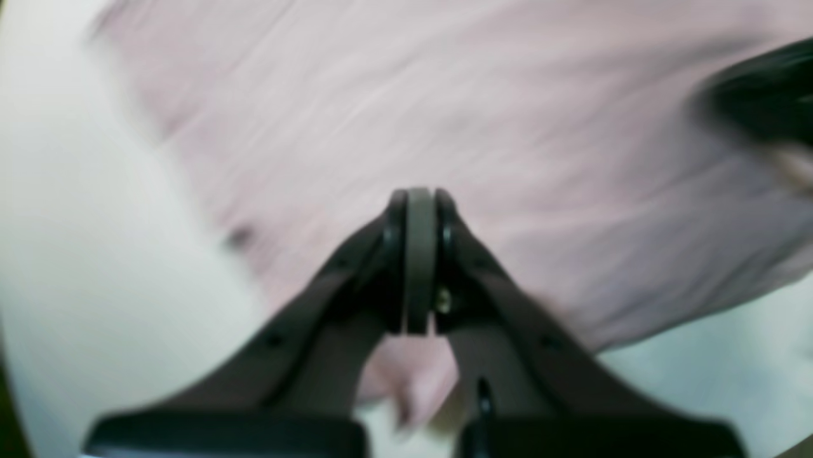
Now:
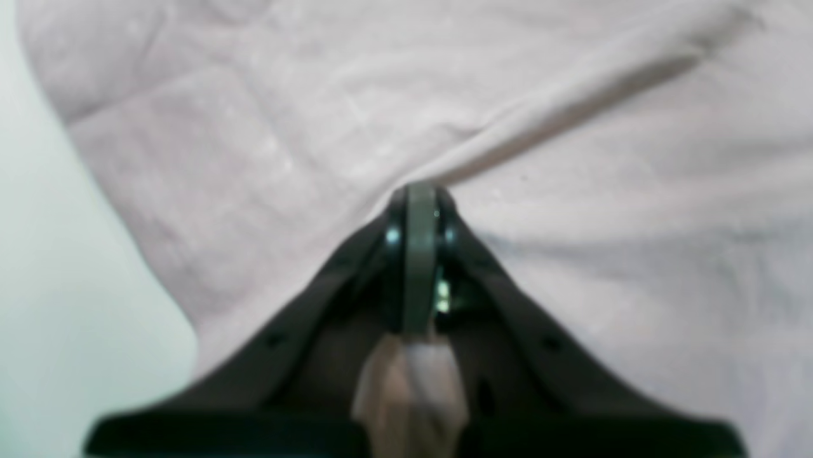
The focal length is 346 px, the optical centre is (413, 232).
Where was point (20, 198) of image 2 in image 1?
[122, 175]
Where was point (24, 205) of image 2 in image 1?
[124, 178]
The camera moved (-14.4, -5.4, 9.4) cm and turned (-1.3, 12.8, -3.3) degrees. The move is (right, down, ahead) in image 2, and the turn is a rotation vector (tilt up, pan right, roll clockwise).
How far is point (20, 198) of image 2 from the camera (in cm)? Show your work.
In image 1: (122, 175)
Lens distortion: too large to triangulate
Depth ≈ 12.0 cm
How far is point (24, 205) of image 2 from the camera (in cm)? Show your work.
In image 1: (124, 178)
Lens distortion: too large to triangulate
Depth ≈ 12.0 cm
